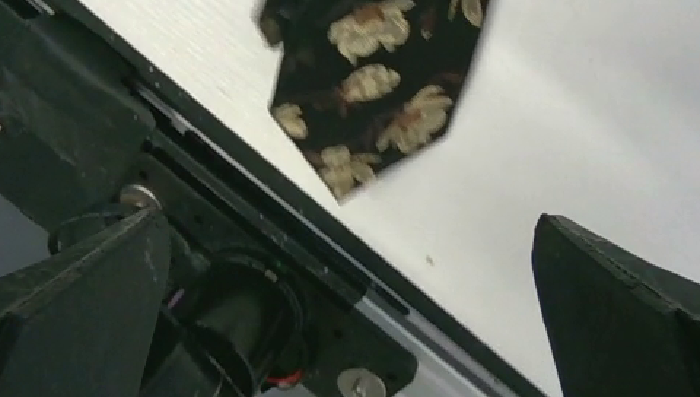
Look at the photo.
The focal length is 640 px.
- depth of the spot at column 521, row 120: 272 millimeters
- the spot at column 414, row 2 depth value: 237 millimeters
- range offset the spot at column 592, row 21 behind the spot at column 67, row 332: 143 millimeters
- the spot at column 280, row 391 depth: 414 millimeters
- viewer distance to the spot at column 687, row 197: 264 millimeters
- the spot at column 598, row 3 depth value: 238 millimeters
